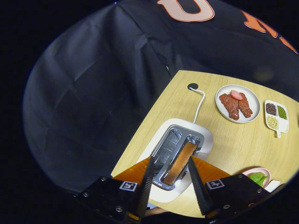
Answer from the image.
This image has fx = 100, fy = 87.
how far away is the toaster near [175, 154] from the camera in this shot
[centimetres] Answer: 17.8
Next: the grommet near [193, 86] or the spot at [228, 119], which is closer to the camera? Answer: spot at [228, 119]
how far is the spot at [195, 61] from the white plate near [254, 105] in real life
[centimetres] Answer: 57.8
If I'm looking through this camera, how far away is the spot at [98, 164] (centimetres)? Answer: 66.4
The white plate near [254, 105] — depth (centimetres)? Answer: 24.7
